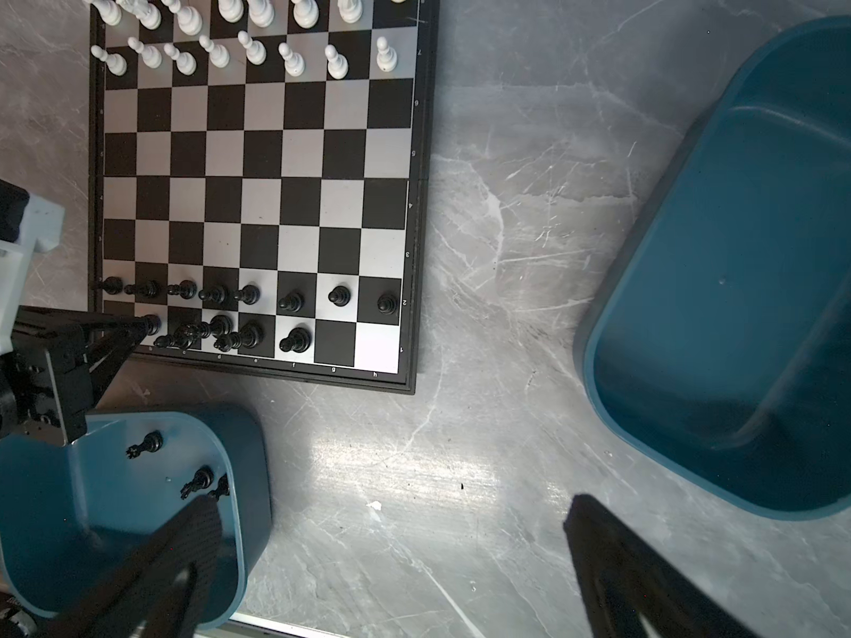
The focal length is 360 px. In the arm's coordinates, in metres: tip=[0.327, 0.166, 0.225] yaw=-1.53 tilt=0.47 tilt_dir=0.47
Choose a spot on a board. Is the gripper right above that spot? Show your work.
Board: at (260, 178)
Spot straight below the gripper: (441, 362)
Gap right in the picture ≈ -0.149 m
Gap up in the picture ≈ 0.146 m
Picture right, in the arm's axes = (cos(yaw), sin(yaw)) = (cos(-1.53), sin(-1.53)) = (0.041, -0.999)
Picture up, in the arm's axes = (-sin(yaw), cos(yaw)) = (0.999, 0.041)
Move = gap right × picture right + gap up × picture up = -0.149 × (0.041, -0.999) + 0.146 × (0.999, 0.041) = (0.140, 0.155) m
New position = tip + move = (0.327, 0.166) + (0.140, 0.155) = (0.467, 0.321) m
Distance to move = √(0.140² + 0.155²) = 0.209 m
Lined up (within 0.02 m)? 0.209 ≥ 0.02, so no
